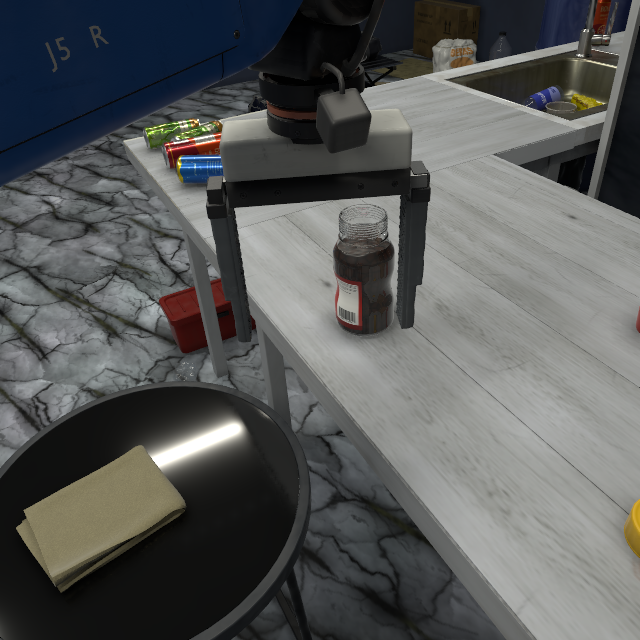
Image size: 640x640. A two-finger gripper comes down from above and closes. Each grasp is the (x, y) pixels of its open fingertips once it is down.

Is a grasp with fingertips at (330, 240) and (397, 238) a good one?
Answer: Yes

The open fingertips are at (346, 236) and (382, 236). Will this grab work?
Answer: No

